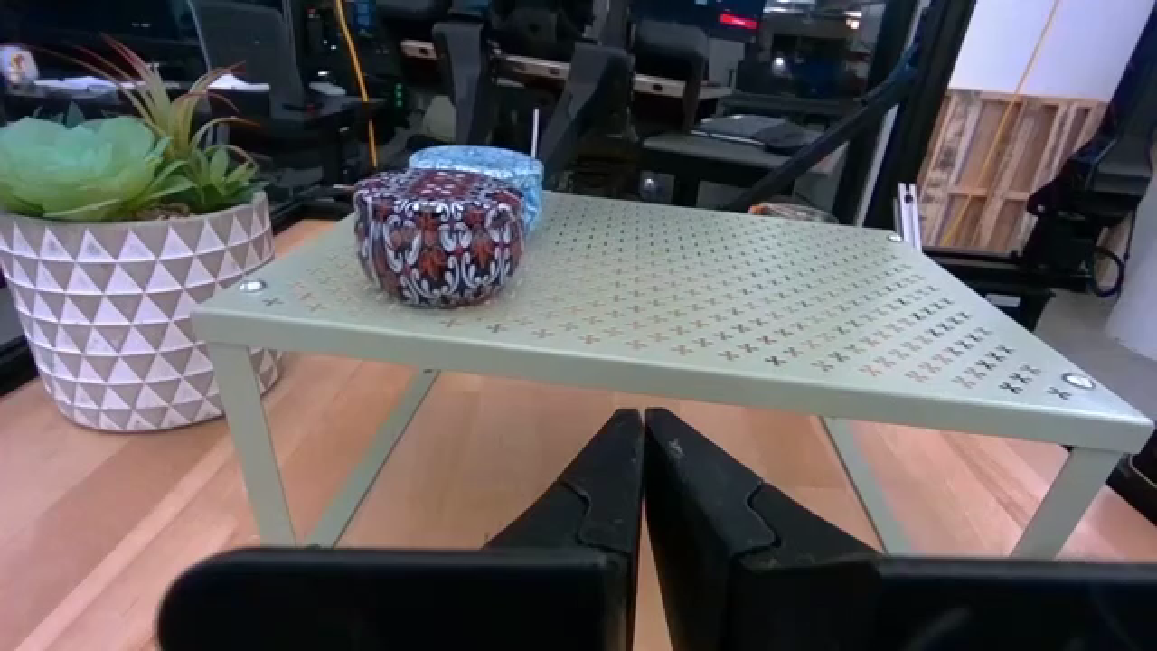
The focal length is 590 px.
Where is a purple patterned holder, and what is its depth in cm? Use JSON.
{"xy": [440, 217], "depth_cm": 18.1}
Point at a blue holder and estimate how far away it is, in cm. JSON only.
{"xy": [508, 163], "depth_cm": 25.5}
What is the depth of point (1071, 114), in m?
2.434
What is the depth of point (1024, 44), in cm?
231.9
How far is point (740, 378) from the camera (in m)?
0.184
